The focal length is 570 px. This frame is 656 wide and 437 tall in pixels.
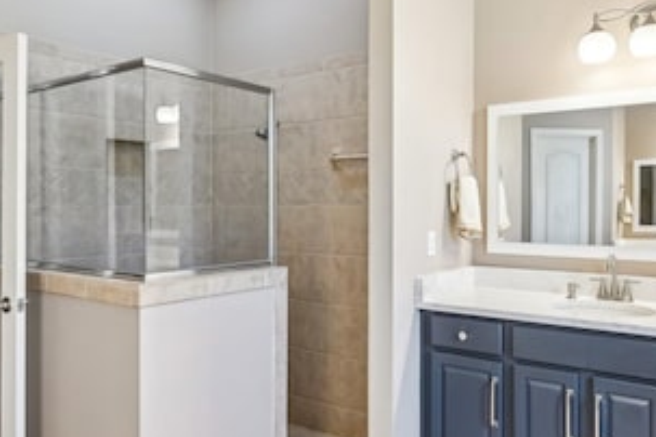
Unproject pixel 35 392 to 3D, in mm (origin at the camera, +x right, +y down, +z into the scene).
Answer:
(-1305, 791, 2772)

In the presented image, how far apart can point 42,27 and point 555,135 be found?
2.84 meters

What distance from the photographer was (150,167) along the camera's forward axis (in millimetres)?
3064

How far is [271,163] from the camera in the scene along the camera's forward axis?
3.09m

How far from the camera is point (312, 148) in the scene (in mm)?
3590

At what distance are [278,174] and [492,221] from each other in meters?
1.47

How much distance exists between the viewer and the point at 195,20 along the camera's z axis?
4.10m

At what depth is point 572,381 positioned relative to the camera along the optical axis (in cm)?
219

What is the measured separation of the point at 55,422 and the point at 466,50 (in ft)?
8.73

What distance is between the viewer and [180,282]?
7.99 ft

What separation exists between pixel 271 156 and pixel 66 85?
1063mm

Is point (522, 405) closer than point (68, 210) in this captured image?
Yes

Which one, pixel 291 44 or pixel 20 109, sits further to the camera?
pixel 291 44

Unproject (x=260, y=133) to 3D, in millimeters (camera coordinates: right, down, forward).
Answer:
(-345, -470, 3178)

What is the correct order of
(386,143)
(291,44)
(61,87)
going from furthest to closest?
(291,44) → (61,87) → (386,143)

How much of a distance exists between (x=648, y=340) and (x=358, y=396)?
1.83 metres

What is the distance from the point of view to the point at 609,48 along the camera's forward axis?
8.34 ft

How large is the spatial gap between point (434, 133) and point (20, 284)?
1.92 m

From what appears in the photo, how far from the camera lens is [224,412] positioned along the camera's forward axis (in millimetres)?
2627

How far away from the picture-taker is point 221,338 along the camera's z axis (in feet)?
8.56

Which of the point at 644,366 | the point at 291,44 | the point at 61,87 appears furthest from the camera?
the point at 291,44

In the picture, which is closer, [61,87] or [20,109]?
[20,109]

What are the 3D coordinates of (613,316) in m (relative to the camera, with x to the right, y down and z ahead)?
(1.19, 0.41, 2.24)
